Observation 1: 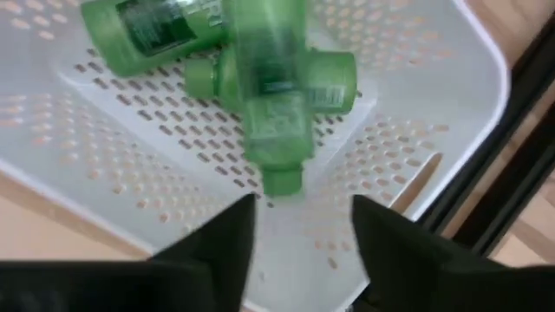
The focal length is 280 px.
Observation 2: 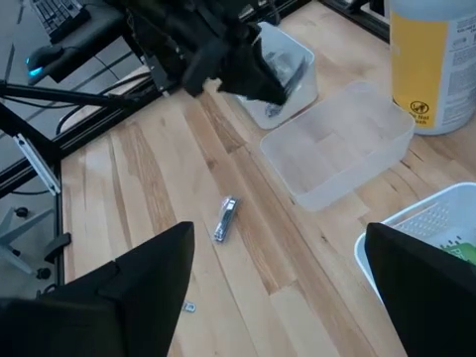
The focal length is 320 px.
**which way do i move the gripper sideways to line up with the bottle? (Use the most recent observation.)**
Right

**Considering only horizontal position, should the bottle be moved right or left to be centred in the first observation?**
Right

